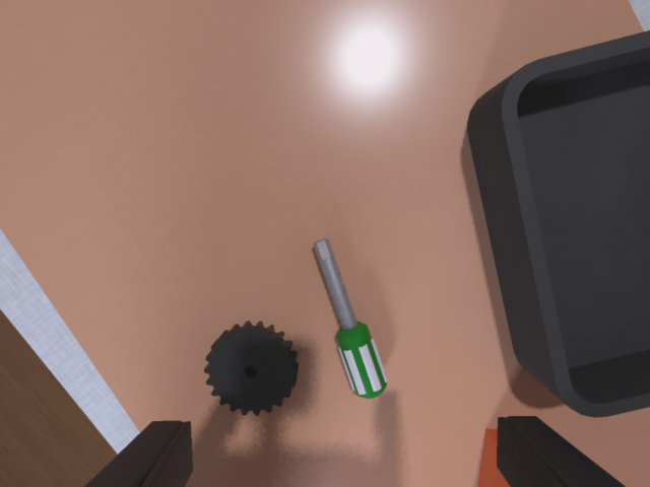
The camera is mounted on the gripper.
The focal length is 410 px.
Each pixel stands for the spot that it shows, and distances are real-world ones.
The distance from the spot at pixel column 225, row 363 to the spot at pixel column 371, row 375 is 8.0 cm.
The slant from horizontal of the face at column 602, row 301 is 0 degrees.
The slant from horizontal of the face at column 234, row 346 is 0 degrees.
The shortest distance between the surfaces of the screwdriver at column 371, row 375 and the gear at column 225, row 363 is 2.5 cm.
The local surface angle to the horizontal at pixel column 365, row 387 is 8 degrees.
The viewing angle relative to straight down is 6 degrees.
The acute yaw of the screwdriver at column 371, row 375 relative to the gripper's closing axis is 72 degrees.
